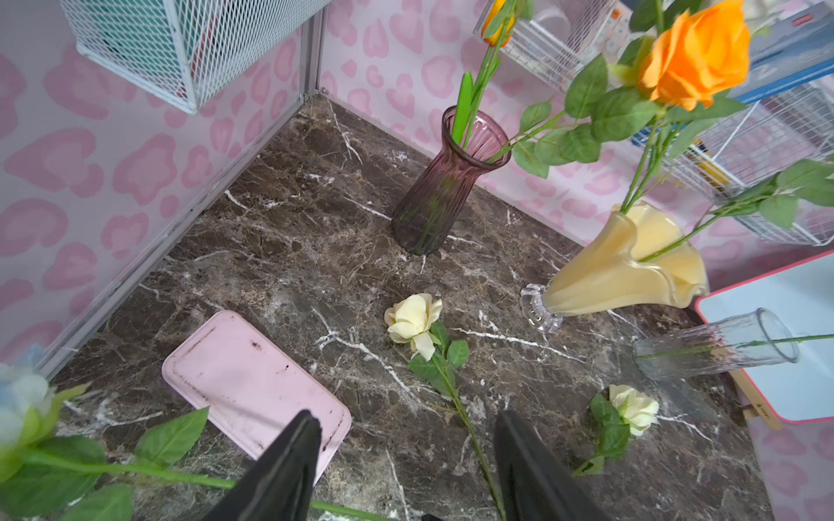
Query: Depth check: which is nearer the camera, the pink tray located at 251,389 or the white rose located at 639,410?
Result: The pink tray
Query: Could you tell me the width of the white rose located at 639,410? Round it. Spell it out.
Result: Five centimetres
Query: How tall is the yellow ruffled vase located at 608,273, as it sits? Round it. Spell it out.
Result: Twenty-three centimetres
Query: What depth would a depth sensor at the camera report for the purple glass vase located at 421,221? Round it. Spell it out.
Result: Forty-six centimetres
